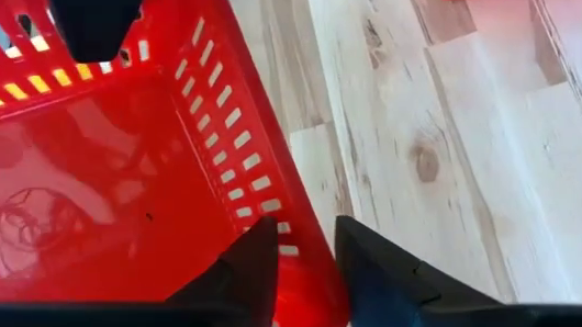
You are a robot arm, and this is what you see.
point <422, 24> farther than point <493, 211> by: 5.4 centimeters.
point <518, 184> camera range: 26.5 centimeters.
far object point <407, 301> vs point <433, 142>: Point <433, 142>.
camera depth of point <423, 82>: 30.7 centimeters.
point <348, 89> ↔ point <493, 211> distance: 15.6 centimeters.
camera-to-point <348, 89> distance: 33.0 centimeters.
